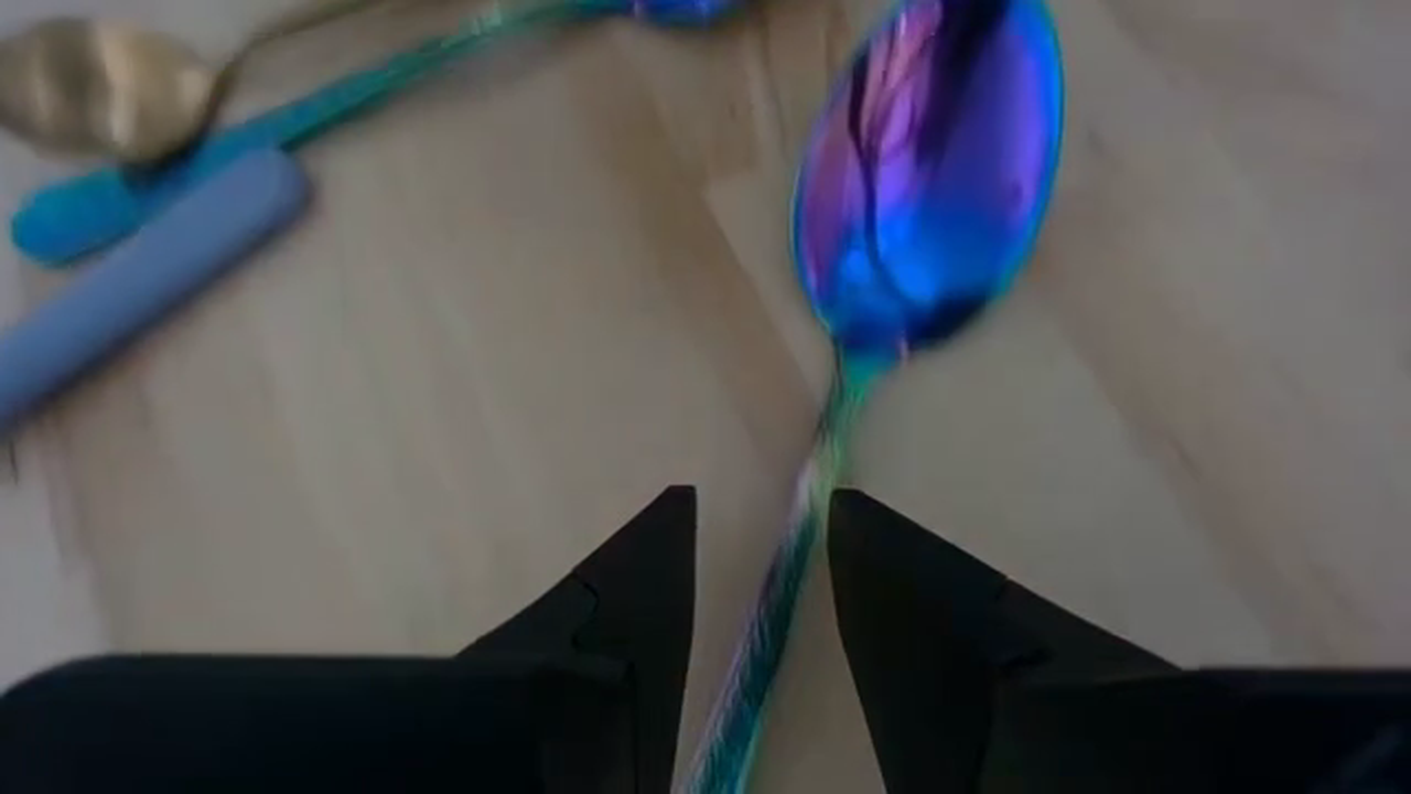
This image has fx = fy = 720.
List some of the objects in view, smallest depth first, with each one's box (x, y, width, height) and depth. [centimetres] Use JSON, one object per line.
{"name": "iridescent blue purple spoon", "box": [686, 0, 377, 794], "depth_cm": 11.5}
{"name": "gold spoon", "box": [0, 0, 375, 163], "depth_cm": 14.5}
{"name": "blue handle utensil", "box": [0, 150, 309, 287], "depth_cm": 14.6}
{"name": "iridescent blue purple spoon", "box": [11, 0, 732, 267], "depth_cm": 15.3}

